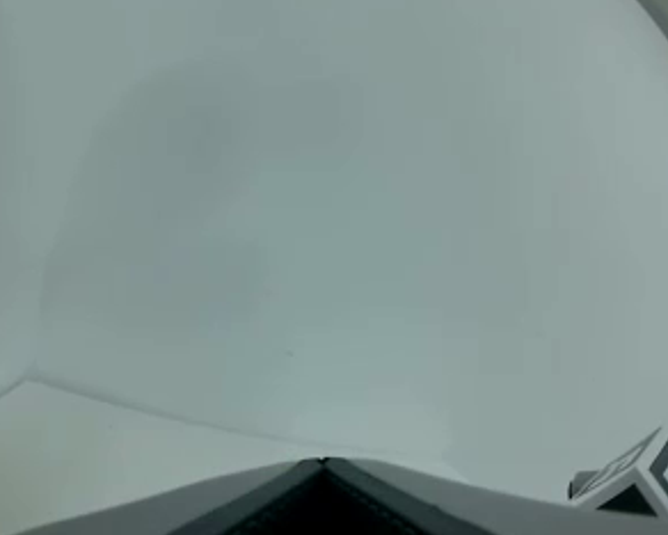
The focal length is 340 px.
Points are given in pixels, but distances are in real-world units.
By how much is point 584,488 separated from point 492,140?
68.0 cm

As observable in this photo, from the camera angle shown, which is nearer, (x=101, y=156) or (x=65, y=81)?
(x=65, y=81)

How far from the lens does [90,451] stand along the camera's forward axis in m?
0.329

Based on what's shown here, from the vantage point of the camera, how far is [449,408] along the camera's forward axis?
64.7 cm

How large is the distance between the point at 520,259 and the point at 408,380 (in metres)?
0.364

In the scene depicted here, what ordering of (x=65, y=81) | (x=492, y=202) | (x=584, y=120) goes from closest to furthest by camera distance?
(x=65, y=81) → (x=492, y=202) → (x=584, y=120)

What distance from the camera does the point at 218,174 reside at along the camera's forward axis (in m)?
0.522

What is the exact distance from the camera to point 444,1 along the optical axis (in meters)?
0.656

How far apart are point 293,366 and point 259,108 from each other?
16.99 inches

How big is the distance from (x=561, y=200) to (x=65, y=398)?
1068 mm

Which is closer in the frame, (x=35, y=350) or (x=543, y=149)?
(x=35, y=350)

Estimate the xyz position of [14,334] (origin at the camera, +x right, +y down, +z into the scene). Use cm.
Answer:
(-44.9, 8.5, 37.7)

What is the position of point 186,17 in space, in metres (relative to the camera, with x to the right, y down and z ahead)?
(-0.249, -0.433, 0.502)

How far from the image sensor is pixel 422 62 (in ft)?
2.074

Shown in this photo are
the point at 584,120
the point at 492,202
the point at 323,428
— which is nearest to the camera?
the point at 323,428

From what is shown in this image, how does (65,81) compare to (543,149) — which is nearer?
(65,81)

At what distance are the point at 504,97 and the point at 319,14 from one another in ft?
1.414

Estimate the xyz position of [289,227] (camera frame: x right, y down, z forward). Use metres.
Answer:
(-0.072, -0.065, 0.555)

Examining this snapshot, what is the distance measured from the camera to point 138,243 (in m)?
0.485

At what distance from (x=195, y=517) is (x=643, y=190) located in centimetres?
135.2

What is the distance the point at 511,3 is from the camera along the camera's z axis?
28.34 inches

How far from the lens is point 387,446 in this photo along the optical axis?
605 mm

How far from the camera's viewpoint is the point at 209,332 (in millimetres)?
515
